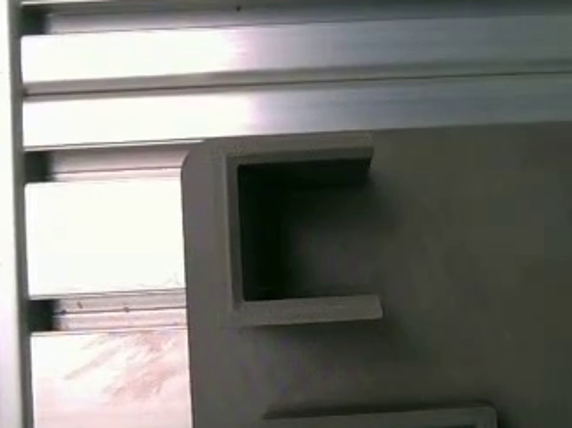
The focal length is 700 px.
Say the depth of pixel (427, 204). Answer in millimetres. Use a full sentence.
Pixel (427, 204) sits 179 millimetres from the camera.
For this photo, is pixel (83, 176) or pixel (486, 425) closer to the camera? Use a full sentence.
For pixel (83, 176) versus pixel (486, 425), closer to the camera is pixel (486, 425).
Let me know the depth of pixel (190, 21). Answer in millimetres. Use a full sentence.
Judging by eye, pixel (190, 21) is 196 millimetres from the camera.
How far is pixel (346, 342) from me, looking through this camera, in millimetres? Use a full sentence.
Seen from the camera, pixel (346, 342) lies at a depth of 177 millimetres.
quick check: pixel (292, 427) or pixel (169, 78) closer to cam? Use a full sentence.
Comparing how far pixel (292, 427) and pixel (169, 78) are from the camera, the nearer is pixel (292, 427).
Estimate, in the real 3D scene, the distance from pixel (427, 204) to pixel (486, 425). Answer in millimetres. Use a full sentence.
The distance from pixel (427, 204) to pixel (486, 425) is 57 millimetres.
